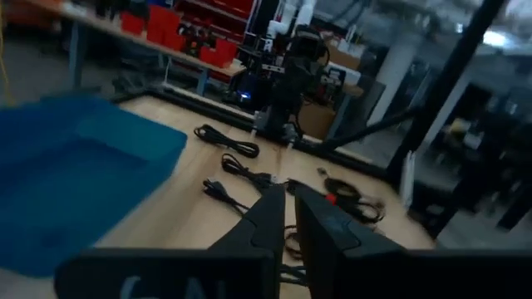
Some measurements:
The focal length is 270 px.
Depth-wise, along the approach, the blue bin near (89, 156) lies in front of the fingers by 28.1 centimetres.
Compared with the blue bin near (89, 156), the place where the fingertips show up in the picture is lower.
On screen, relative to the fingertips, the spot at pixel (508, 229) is lower.
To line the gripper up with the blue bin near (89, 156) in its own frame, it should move 28.2 centimetres left and 8.9 centimetres down.
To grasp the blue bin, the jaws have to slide left.
